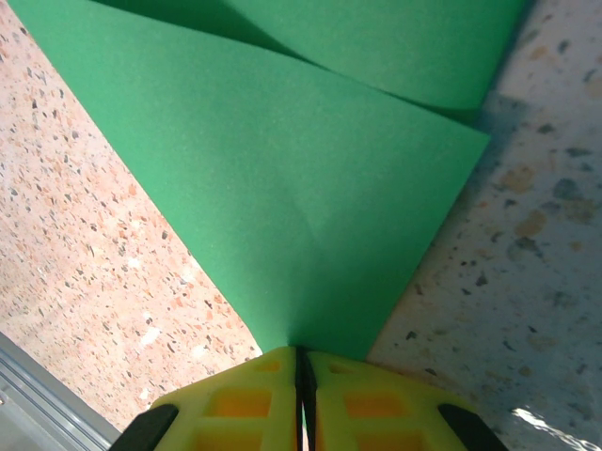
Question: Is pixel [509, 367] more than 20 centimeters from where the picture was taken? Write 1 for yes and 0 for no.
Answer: 0

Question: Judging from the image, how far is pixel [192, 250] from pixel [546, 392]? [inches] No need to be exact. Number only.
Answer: 3

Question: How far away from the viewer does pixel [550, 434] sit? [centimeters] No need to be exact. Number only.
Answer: 7

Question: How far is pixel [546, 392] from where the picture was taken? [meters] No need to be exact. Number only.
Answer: 0.06

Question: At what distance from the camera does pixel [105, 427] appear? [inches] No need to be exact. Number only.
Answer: 8

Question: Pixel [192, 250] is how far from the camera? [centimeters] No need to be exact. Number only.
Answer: 9

